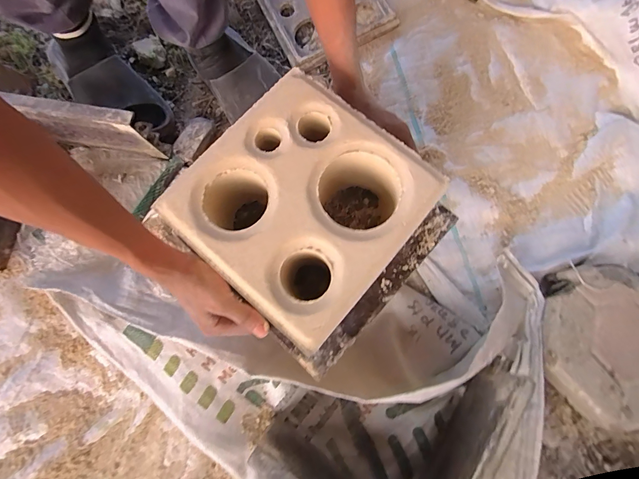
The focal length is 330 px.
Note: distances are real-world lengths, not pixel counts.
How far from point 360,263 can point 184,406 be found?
1.059ft

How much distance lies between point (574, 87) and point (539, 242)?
0.894ft

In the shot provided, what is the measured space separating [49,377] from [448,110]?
28.16 inches

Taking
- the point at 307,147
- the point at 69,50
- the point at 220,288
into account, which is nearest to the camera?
the point at 307,147

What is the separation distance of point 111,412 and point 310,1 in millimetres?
570

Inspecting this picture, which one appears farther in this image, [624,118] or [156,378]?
[624,118]

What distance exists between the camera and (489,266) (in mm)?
486

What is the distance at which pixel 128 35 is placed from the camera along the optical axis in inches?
22.63

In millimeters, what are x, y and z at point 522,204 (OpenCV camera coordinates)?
(313, -55, 500)

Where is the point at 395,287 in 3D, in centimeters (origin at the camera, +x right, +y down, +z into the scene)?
(8.5, 5.2, 37.1)

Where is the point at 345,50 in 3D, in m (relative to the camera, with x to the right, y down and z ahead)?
(0.028, -0.204, 0.344)

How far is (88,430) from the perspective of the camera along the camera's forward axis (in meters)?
0.471

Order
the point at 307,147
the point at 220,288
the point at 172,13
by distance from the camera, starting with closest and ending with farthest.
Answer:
the point at 307,147, the point at 220,288, the point at 172,13

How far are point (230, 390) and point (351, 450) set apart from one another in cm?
17.4

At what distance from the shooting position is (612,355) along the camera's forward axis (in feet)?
1.376

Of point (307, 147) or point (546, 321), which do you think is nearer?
point (307, 147)

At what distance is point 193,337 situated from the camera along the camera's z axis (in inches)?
17.27

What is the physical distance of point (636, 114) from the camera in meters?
0.515

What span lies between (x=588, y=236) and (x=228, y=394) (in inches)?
21.98

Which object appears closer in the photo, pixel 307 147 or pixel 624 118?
pixel 307 147

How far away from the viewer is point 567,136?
1.667ft

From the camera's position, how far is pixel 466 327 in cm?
46.8

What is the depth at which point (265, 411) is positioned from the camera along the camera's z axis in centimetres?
46.0
